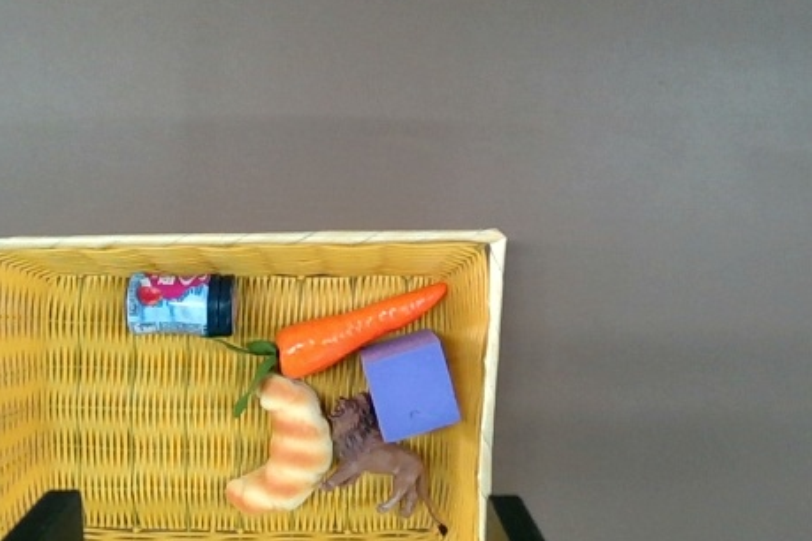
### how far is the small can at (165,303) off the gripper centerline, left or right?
left: 0.112 metres

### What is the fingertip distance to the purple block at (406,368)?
about 0.344 metres

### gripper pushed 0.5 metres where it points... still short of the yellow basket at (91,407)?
no

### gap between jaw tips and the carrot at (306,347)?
about 0.359 metres

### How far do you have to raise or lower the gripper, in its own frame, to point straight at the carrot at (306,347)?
down: 0.048 metres

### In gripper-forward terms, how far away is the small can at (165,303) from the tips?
about 0.344 metres

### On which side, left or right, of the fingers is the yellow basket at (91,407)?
left

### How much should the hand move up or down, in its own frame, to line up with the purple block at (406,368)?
down: 0.058 metres

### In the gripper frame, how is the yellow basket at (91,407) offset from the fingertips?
left: 0.188 metres, then down: 0.107 metres, then forward: 0.390 metres

